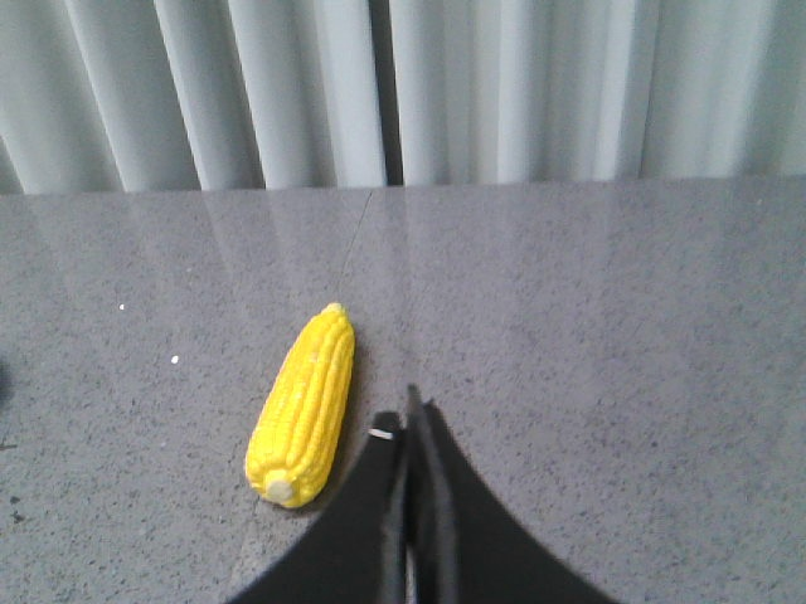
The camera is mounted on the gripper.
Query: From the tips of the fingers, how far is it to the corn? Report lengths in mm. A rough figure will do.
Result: Around 259 mm
